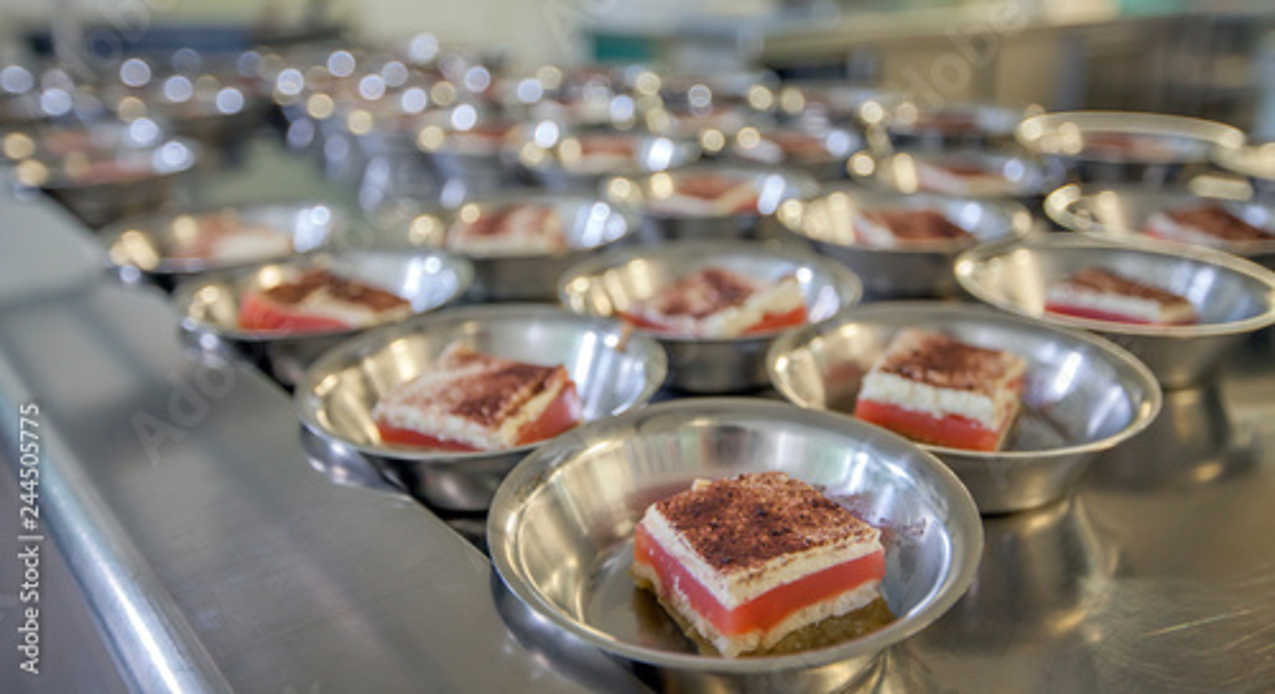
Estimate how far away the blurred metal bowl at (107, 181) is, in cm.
70.2
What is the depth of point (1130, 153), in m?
0.775
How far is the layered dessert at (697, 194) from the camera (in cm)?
65.0
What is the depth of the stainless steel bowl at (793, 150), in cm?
78.9
